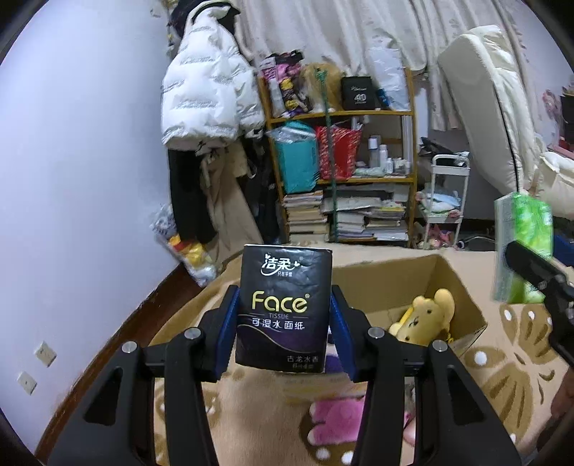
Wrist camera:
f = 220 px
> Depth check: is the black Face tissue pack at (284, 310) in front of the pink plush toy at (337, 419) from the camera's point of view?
Yes
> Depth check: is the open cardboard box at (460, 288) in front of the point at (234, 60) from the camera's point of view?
Yes
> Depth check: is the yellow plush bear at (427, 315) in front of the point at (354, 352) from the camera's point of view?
No
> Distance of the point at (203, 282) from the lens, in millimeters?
1167mm
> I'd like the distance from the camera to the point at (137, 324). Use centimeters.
89.3cm
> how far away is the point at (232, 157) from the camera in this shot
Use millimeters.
1012mm
